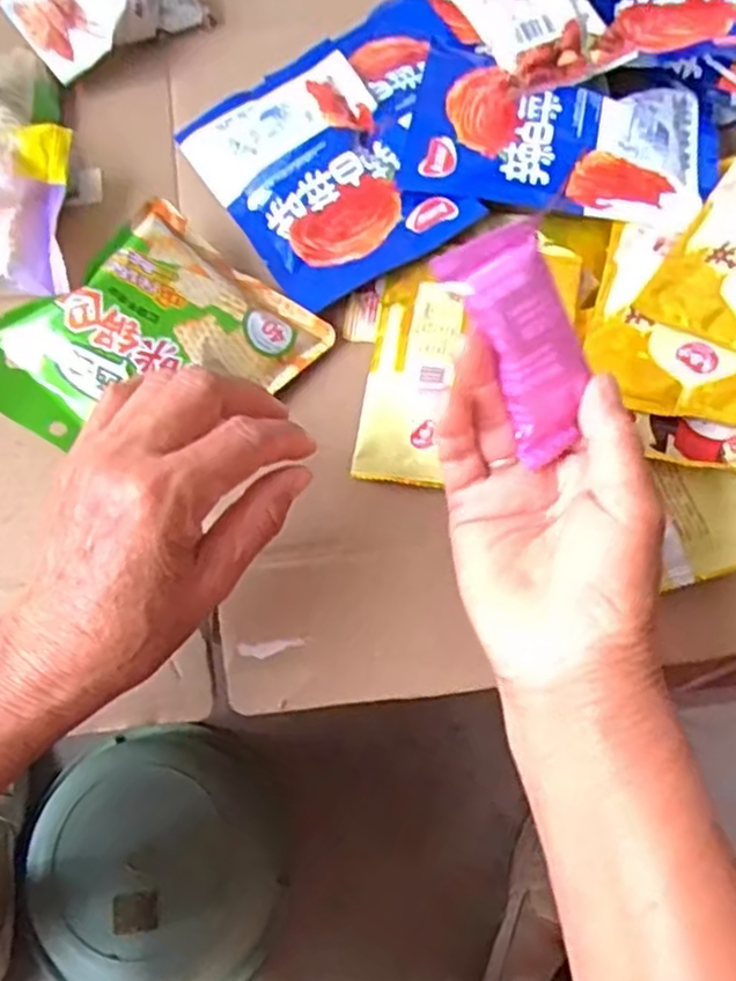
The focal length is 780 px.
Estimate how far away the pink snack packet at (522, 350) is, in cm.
30.5
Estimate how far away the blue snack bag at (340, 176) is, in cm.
46.5
